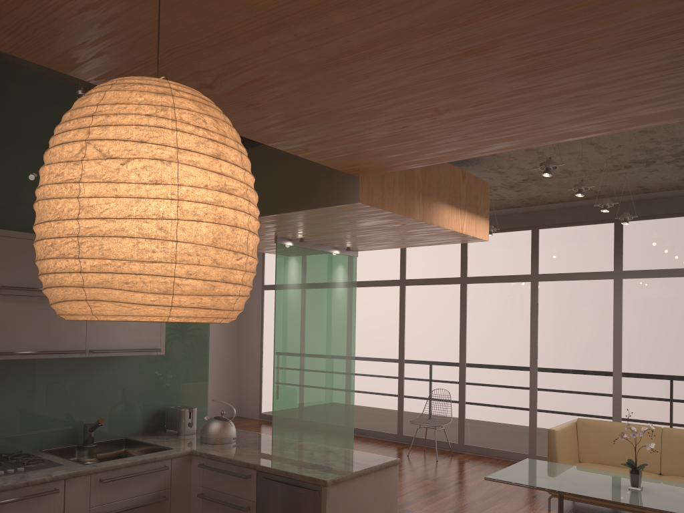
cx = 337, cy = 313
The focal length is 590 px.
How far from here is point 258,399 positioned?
1092 cm

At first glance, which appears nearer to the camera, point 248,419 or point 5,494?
point 5,494

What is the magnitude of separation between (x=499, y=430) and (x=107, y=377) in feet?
18.0

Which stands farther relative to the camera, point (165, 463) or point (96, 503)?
point (165, 463)

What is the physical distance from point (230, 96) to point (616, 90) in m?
1.69

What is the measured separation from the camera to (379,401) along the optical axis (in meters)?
9.24

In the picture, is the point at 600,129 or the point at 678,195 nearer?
the point at 600,129

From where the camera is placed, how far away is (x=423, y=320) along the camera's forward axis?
8799mm

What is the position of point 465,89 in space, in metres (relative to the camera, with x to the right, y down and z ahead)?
(0.55, -0.97, 2.54)

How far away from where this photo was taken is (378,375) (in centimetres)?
927

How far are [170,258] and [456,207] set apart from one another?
455 cm

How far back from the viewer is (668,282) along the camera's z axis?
6797 mm

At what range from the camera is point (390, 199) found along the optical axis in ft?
14.5

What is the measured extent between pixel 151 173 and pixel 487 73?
1.85 m

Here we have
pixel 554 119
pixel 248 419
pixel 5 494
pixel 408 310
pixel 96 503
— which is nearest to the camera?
pixel 554 119

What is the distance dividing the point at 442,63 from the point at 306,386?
421cm

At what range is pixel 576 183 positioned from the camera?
6.56 m

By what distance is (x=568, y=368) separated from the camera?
7475mm

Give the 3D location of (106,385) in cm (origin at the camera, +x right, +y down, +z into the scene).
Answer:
(-169, 52, 430)

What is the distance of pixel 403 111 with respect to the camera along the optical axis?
2.82 m

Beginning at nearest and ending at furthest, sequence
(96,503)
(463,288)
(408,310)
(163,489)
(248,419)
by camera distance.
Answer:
(96,503) → (163,489) → (463,288) → (408,310) → (248,419)

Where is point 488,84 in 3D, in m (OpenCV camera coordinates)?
(0.64, -0.97, 2.49)

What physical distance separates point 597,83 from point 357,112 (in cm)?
106
